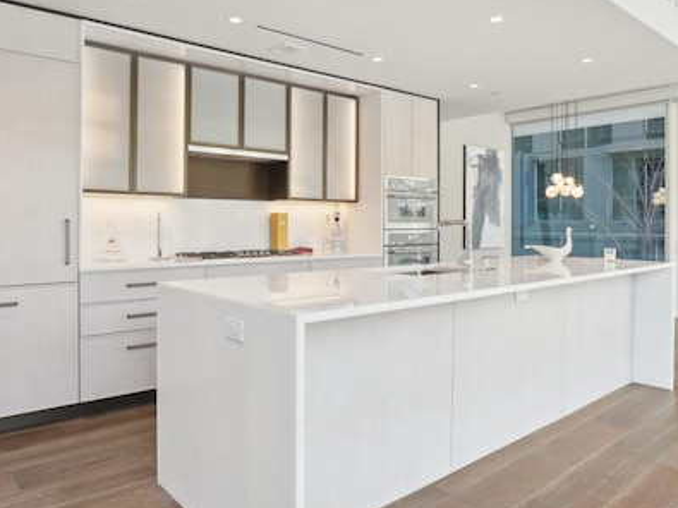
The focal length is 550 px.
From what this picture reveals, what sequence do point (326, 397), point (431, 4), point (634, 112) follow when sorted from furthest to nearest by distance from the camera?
point (634, 112)
point (431, 4)
point (326, 397)

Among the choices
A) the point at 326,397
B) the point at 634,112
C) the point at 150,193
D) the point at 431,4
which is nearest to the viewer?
the point at 326,397

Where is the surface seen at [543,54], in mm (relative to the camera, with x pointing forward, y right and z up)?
(4283, 1590, 1563)

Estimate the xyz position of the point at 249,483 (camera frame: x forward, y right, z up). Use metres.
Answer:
(1.89, -0.31, -0.78)

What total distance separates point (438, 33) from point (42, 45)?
8.42 feet

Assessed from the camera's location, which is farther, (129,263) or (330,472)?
(129,263)

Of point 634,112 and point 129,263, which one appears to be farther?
point 634,112

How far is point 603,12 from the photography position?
3344mm

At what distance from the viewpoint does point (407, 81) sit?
5126mm

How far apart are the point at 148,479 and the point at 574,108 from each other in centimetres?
686

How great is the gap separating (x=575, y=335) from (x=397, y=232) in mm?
2277

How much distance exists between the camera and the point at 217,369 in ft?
6.68

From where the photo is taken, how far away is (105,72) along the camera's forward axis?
371 cm

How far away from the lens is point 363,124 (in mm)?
5440

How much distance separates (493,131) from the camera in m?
7.91

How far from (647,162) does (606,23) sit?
389 cm

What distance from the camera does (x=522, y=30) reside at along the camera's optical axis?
12.2 feet

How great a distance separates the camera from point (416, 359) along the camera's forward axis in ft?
7.91

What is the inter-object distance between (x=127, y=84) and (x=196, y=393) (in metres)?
2.59

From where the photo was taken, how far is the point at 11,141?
3.13m

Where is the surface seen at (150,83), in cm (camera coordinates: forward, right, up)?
(396, -138, 125)

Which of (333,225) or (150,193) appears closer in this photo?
(150,193)

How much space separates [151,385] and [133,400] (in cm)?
15
